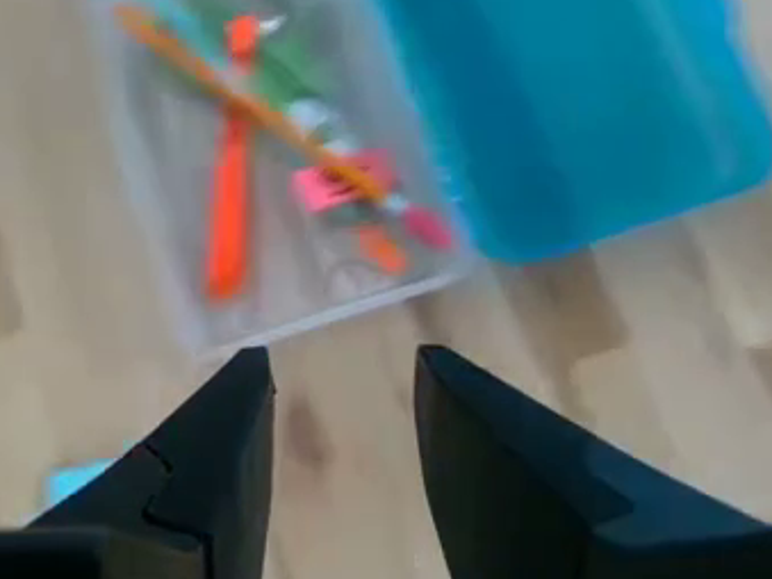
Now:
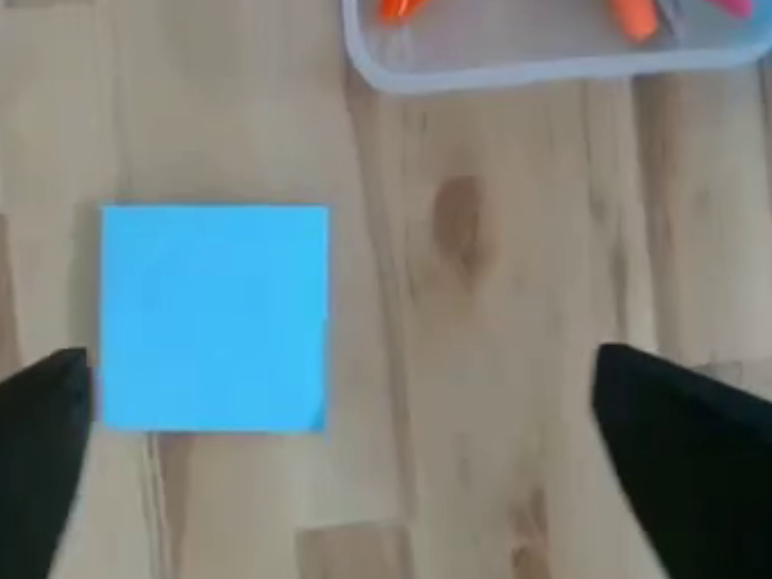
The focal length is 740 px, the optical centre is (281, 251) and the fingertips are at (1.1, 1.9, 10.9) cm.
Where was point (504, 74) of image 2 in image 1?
[307, 322]
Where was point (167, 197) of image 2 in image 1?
[92, 460]
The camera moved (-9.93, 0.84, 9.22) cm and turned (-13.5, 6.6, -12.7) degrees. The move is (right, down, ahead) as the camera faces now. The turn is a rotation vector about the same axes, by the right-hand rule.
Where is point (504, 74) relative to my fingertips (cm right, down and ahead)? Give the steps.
Match in image 1: (307, 322)
Lens distortion: small
Without the rotation = (307, 322) rotated by (13.5, -6.6, 12.7) degrees = (225, 142)
Shift in x = 225 - 504 = -279 px
Pixels from centre = 225 - 281 = -56 px
Depth = (focal length * move right - pixels from centre * move ahead) / shift = (740 * (-9.93) - (-56) * 9.22) / (-279) = (-7348.2 - (-516.32)) / (-279) = -6831.88 / (-279) = 24.5 cm
Right of the camera = (x - centre x) * depth / focal length = (504 - 281) * 24.5 / 740 = 7.4 cm
Down from the camera = (y - centre y) * depth / focal length = (74 - 251) * 24.5 / 740 = -5.9 cm
Offset = (right, down, depth) - fingertips = (7.4, -5.9, 24.5) - (1.1, 1.9, 10.9) = (6.3, -7.8, 13.6) cm
Would closing now pinch that exact spot? no
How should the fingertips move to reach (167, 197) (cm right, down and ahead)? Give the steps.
Match in image 1: (92, 460)
Lens distortion: small
Without the rotation = (92, 460) rotated by (13.5, -6.6, 12.7) degrees = (-17, 230)
Shift in x = -17 - 167 = -184 px
Pixels from centre = -17 - 281 = -298 px
Depth = (focal length * move right - pixels from centre * move ahead) / shift = (740 * (-9.93) - (-298) * 9.22) / (-184) = (-7348.2 - (-2747.56)) / (-184) = -4600.64 / (-184) = 25.0 cm
Right of the camera = (x - centre x) * depth / focal length = (167 - 281) * 25.0 / 740 = -3.9 cm
Down from the camera = (y - centre y) * depth / focal length = (197 - 251) * 25.0 / 740 = -1.8 cm
Offset = (right, down, depth) - fingertips = (-3.9, -1.8, 25.0) - (1.1, 1.9, 10.9) = (-5.0, -3.7, 14.1) cm
Would closing now pinch that exact spot? no
